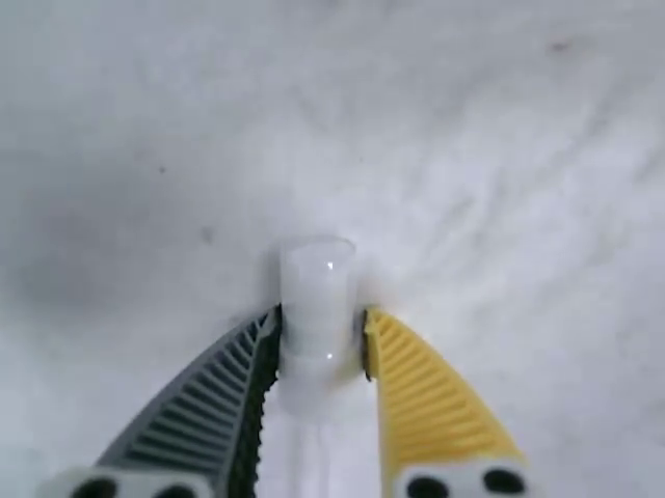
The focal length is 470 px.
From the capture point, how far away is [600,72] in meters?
0.110

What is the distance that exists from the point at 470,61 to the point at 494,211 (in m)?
0.037

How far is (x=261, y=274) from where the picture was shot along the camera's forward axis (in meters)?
0.126

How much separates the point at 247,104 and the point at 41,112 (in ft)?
0.160

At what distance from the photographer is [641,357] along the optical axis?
0.446 ft

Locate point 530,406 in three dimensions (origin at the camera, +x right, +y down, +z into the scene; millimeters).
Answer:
(59, 46, 141)

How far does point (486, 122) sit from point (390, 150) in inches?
0.94

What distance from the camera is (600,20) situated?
0.106 meters

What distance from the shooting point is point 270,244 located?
0.403ft

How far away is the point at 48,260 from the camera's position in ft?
0.405

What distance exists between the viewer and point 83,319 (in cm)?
12.9

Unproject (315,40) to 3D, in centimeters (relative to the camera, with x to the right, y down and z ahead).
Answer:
(-0.4, -4.8, 10.7)

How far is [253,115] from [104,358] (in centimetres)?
8.0

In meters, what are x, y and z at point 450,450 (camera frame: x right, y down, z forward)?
(0.020, 0.034, 0.081)

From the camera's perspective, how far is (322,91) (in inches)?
4.35

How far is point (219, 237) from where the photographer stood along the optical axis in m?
0.122

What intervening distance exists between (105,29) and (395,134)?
70 mm

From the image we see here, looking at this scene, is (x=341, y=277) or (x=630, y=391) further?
(x=630, y=391)

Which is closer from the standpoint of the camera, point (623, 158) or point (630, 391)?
point (623, 158)

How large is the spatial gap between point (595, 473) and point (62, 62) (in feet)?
0.623
